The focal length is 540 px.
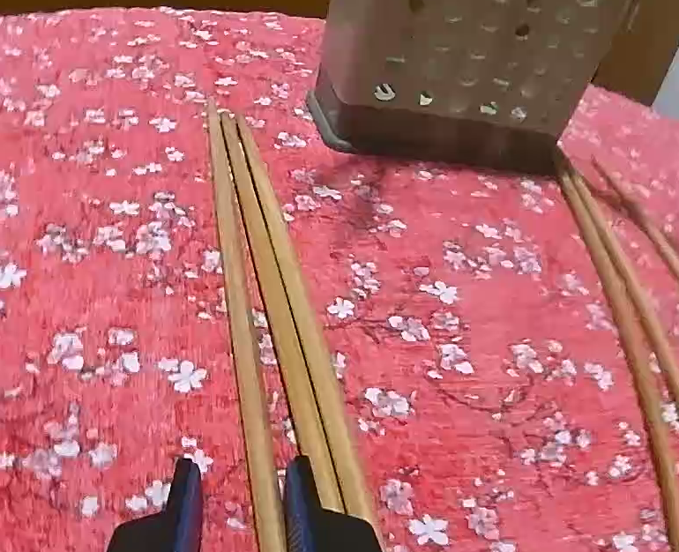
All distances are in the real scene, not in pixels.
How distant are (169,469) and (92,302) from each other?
60 mm

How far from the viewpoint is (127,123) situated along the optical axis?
8.81 inches

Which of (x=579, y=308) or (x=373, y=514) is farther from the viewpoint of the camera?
(x=579, y=308)

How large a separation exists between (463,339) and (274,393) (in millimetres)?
68

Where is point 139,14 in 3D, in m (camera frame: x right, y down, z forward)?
(-0.124, -0.179, 0.317)

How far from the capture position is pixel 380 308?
17.8 centimetres

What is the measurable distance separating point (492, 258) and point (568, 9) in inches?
4.78

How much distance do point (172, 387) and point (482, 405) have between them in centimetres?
9.3

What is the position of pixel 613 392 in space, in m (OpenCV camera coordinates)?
(0.102, 0.039, 0.179)

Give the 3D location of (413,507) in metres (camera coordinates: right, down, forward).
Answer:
(0.021, 0.059, 0.132)

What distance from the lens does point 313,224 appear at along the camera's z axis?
0.200 meters

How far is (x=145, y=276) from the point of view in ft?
0.536

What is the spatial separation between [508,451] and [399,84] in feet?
0.508

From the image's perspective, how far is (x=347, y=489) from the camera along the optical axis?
127 mm

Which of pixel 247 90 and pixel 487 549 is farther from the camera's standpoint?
pixel 247 90

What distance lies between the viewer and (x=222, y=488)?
0.122 meters

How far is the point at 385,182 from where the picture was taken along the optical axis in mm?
229

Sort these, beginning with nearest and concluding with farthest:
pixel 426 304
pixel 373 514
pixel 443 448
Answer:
pixel 373 514, pixel 443 448, pixel 426 304

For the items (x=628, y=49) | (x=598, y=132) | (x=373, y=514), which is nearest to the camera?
(x=373, y=514)

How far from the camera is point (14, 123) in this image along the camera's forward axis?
0.209m

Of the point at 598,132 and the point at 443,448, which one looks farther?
the point at 598,132

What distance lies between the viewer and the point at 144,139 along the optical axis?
217 millimetres

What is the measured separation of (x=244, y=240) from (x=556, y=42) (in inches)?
6.72
